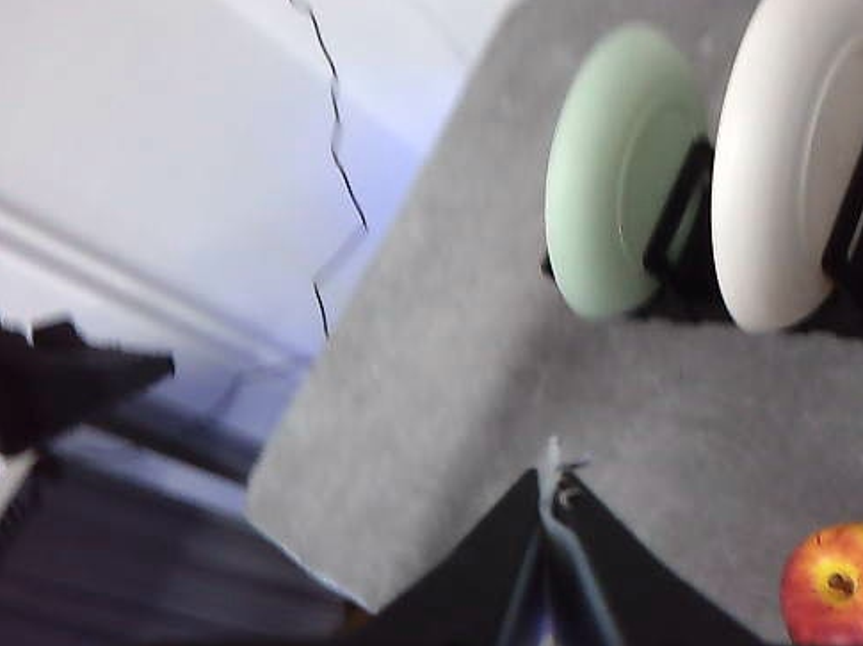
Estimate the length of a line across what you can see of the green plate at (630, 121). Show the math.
Actual size ≈ 18.4 cm
Edges: (574, 310), (660, 35)
Apparent size = √((660 − 574)² + (310 − 35)²) = 288 px
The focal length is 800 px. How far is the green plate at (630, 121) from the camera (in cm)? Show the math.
Depth = focal length × actual size ÷ apparent size = 800 × 18.4 ÷ 288 = 51.1 cm
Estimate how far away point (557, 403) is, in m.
0.644
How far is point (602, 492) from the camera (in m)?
0.564
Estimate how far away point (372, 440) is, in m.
0.802
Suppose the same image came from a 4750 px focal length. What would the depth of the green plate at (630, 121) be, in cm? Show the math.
Depth = focal length × actual size ÷ apparent size = 4750 × 18.4 ÷ 288 = 303.5 cm
